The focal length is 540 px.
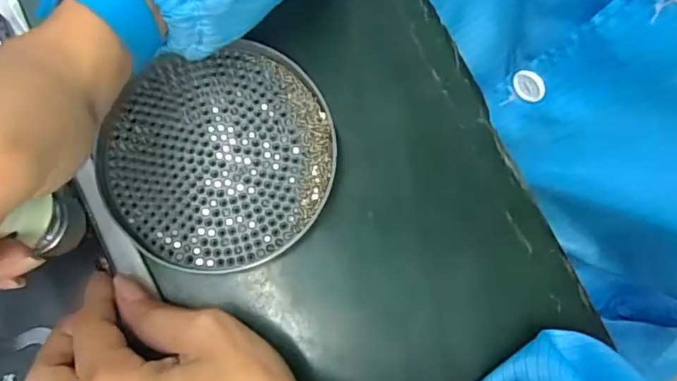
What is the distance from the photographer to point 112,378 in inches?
7.33

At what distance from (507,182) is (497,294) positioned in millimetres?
56

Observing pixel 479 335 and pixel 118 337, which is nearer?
pixel 118 337

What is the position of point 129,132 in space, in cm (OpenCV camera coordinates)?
(-10.5, -2.9, 26.3)

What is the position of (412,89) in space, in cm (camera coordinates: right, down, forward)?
(3.8, -5.2, 27.6)

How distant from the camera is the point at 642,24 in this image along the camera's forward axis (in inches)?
8.83

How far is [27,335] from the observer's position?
24.8cm

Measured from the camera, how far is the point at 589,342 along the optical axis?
0.24 m

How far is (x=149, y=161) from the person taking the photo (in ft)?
0.86

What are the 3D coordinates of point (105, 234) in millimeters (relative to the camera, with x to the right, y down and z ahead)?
(-113, 21, 256)

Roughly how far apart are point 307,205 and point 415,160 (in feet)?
0.20

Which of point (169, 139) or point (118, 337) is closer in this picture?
point (118, 337)

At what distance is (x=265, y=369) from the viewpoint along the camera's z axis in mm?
205

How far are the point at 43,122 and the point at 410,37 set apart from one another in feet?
0.62

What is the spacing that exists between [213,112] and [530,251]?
0.567 feet

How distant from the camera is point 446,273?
0.869 feet

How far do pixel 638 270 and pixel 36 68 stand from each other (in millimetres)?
302

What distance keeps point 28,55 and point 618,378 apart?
0.811ft

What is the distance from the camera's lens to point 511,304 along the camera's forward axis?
26.6 cm

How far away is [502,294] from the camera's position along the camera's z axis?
0.872 feet

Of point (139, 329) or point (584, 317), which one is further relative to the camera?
point (584, 317)
